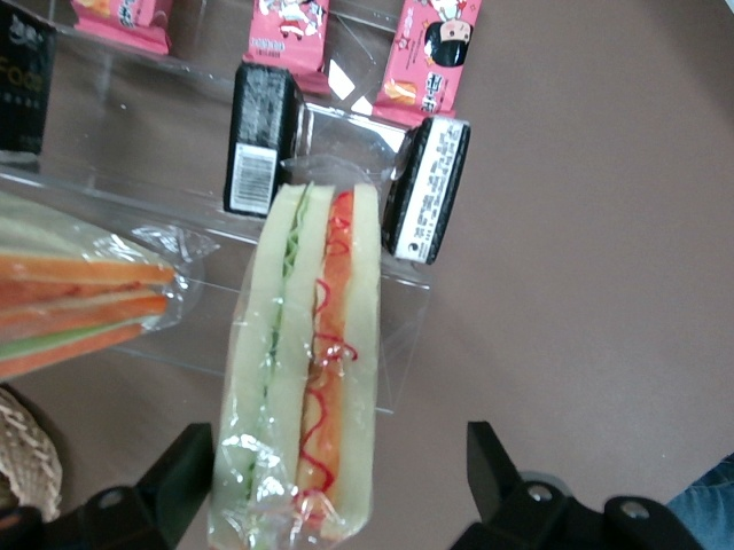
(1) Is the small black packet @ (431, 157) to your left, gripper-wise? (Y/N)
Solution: N.
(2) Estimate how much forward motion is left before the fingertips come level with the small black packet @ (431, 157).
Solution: 80mm.
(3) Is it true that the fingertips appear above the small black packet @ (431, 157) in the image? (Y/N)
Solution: N.
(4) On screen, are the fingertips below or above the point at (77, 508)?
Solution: Above.
